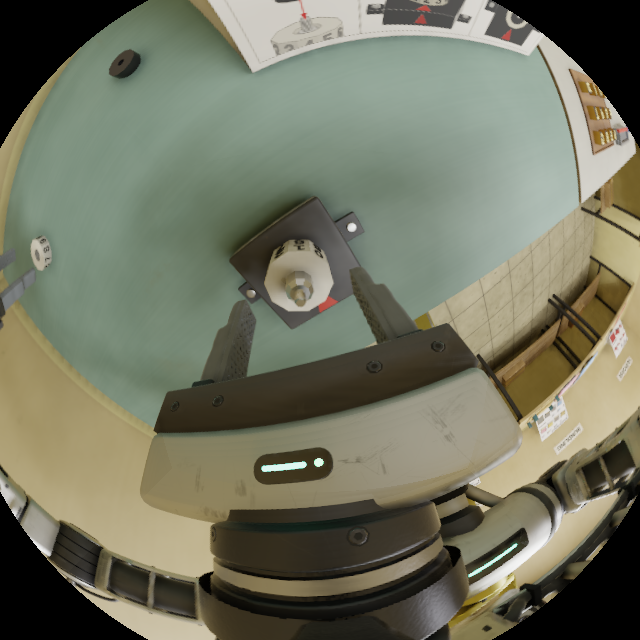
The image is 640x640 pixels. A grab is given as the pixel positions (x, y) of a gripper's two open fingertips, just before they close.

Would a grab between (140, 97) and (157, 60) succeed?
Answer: No

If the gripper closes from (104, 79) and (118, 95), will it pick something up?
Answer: No

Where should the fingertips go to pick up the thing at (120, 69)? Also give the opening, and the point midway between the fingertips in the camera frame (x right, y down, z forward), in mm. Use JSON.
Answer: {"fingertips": [[112, 86], [145, 46]], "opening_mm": 56, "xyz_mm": [-202, -269, 39]}

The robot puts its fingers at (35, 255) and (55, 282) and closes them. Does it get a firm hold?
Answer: No

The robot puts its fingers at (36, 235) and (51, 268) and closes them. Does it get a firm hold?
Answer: Yes

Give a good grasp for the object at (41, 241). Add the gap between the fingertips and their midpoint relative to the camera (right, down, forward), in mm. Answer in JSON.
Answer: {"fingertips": [[38, 230], [49, 272]], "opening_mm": 75, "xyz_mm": [-436, -108, 123]}

